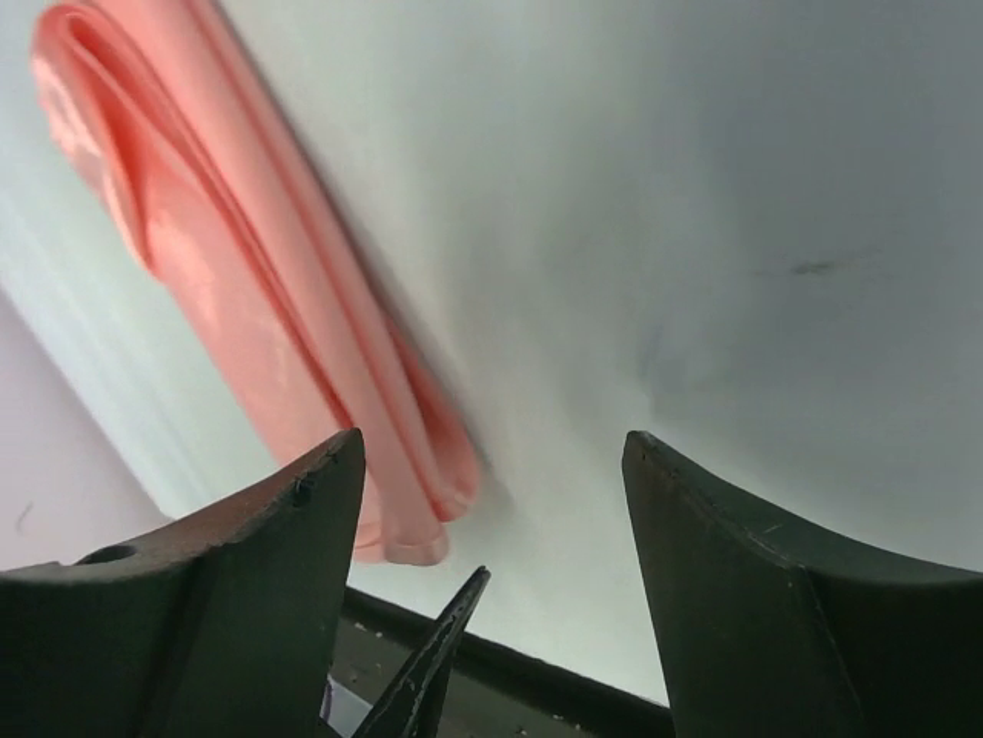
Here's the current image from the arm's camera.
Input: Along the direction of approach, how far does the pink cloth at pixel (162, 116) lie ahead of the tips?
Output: About 12.6 cm.
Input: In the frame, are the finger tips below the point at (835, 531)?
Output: No.
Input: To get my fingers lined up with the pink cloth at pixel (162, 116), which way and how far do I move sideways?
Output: Roughly 12.0 cm to the left.
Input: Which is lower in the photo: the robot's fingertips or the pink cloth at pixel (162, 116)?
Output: The robot's fingertips are lower in the photo.
